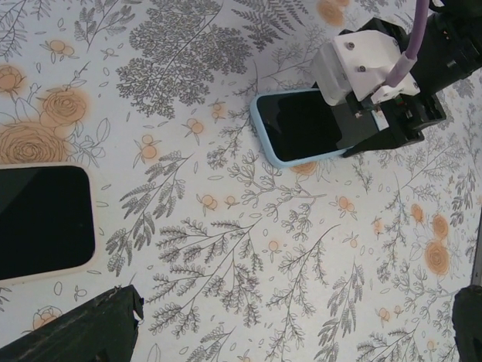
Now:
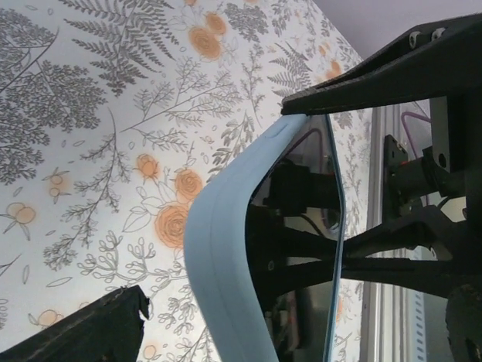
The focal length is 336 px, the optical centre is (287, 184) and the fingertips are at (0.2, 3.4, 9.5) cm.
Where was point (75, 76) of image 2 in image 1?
[232, 36]
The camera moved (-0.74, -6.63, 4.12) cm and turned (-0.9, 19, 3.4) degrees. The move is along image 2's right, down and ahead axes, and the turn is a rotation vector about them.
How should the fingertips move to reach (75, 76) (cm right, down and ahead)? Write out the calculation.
Same point in image 1: (232, 36)
Lens distortion: small
With the camera's turn undone = (232, 36) rotated by (0.9, -19, -3.4) degrees = (95, 18)
Parallax in y = 18 − 76 = -58 px
Pixels from centre = 18 − 184 = -166 px
Depth = (focal length × move down − pixels from centre × move ahead) ÷ parallax = (336 × (-6.63) − (-166) × 4.12) ÷ (-58) = (-2227.68 − (-683.92)) ÷ (-58) = -1543.76 ÷ (-58) = 26.6 cm
Right of the camera ≈ -17.0 cm
Down from the camera ≈ -8.7 cm
From the fingertips = (right, down, depth) − fingertips = (-17.0, -8.7, 26.6) − (0.2, 3.4, 9.5) = (-17.2, -12.1, 17.1) cm
Between the fingers? no
